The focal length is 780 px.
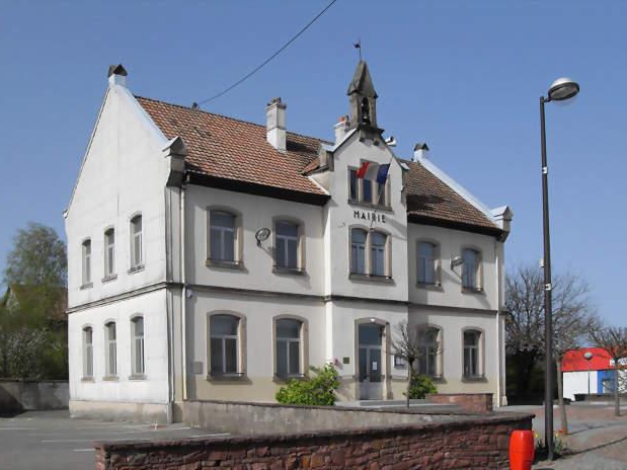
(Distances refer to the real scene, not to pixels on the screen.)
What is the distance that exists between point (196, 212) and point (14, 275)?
121 ft

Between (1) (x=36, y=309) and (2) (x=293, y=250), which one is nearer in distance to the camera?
(2) (x=293, y=250)

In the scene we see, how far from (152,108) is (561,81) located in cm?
1564

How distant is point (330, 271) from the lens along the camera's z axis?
2722 centimetres

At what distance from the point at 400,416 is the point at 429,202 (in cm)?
1813

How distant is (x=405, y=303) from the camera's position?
29344mm

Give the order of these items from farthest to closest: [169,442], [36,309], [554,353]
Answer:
[36,309], [554,353], [169,442]

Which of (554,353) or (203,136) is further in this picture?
(203,136)

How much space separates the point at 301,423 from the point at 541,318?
31.6 m

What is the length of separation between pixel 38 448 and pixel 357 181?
50.4 ft

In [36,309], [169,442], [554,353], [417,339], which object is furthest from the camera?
[36,309]

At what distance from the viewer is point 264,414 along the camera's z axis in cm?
1838

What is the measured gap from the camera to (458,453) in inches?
538

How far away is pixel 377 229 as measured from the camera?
94.2 ft

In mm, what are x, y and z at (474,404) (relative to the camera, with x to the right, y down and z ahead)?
(5428, 5717, 26241)

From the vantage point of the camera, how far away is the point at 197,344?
23938mm

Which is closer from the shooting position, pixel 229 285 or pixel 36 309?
pixel 229 285

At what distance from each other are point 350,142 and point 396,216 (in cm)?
335

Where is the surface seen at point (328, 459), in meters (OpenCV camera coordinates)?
(0.23, 3.41, 11.85)

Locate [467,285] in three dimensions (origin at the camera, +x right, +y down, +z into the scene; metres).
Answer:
(6.50, 2.12, 32.88)

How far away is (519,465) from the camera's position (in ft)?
40.1

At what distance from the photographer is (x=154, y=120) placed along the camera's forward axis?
26.4m

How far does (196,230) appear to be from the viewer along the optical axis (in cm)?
2438
